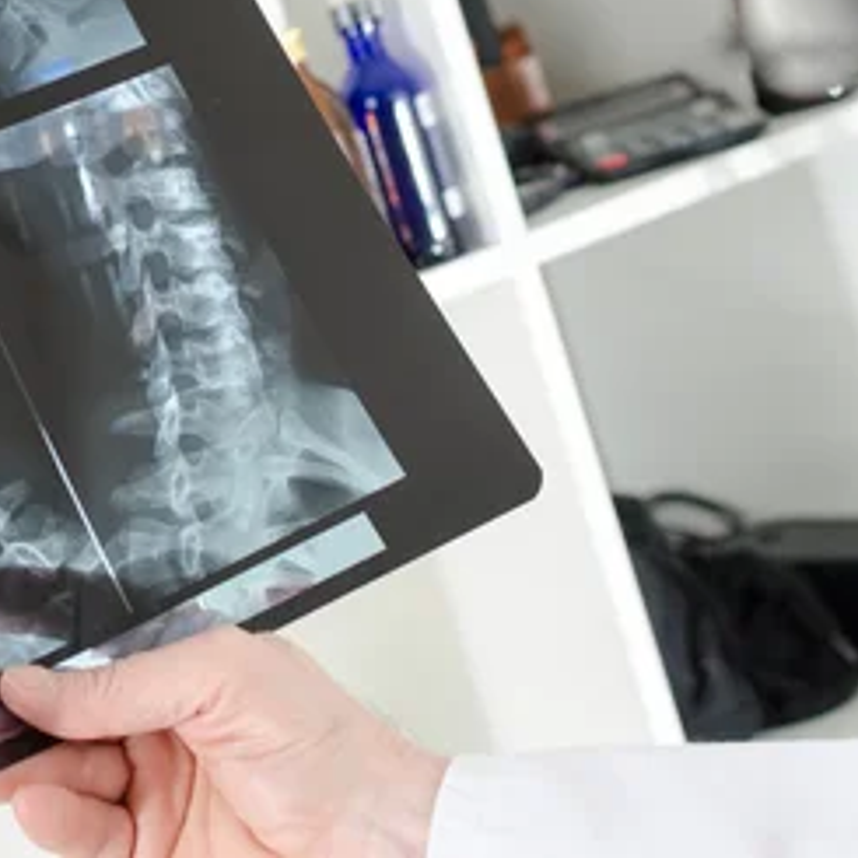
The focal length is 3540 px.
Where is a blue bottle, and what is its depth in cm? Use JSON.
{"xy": [400, 141], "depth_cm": 187.1}
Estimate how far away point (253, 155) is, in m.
1.476
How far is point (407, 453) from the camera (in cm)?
143.8
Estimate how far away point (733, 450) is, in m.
2.379
